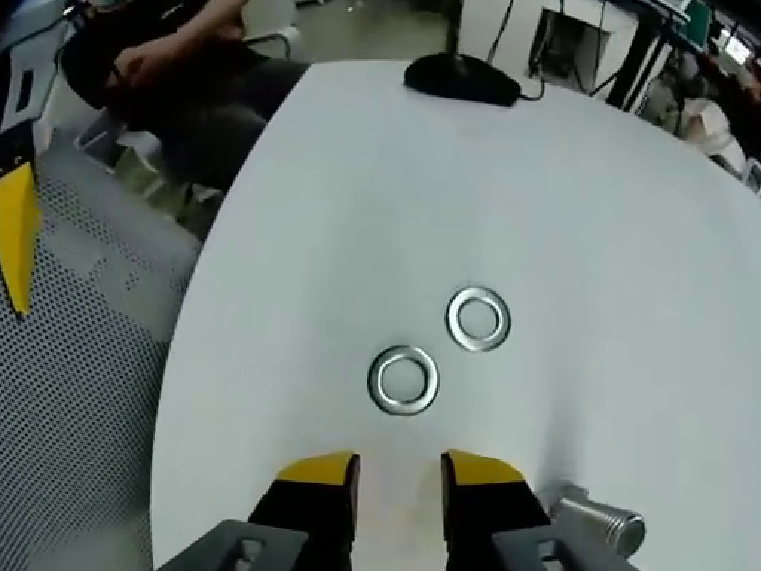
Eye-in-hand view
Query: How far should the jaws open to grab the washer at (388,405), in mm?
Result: 36 mm
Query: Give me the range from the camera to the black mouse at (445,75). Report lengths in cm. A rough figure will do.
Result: 23 cm
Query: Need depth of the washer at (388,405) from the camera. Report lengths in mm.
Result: 155 mm
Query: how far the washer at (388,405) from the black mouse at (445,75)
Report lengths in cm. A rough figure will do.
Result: 29 cm
